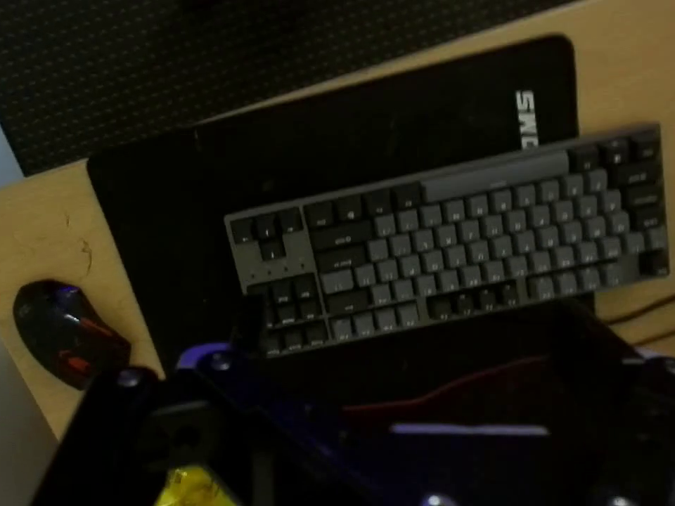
Operator: How far away from the viewer does pixel (x=509, y=465) sit?
Robot: 0.089 m
Operator: Give me the range from the camera to pixel (x=646, y=329).
Robot: 0.489 m
Operator: Is it pixel (x=171, y=293) or pixel (x=646, y=466) that's farther from the camera?
Robot: pixel (x=171, y=293)
Operator: So how far away from us is pixel (x=364, y=301) in this picture?
Robot: 0.432 m
Operator: How much distance lies between pixel (x=171, y=293) and pixel (x=646, y=466), point to point?
Robot: 0.422 m
